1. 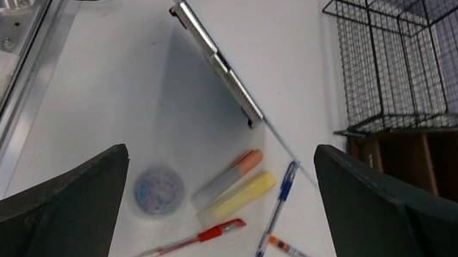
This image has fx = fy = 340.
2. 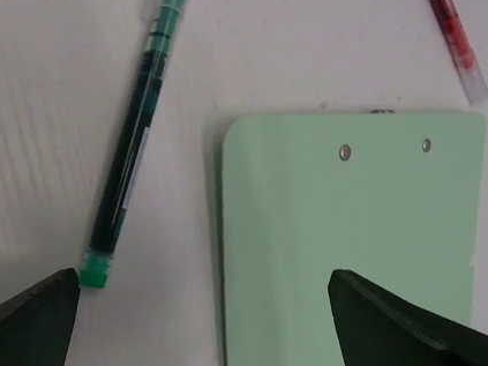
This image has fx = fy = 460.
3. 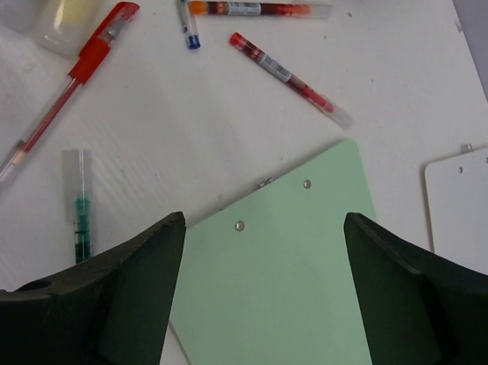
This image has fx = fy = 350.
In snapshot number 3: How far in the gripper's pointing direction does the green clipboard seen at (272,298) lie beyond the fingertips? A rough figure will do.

1 inch

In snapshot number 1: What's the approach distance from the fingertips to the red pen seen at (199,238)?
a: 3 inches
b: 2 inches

a: 3 inches

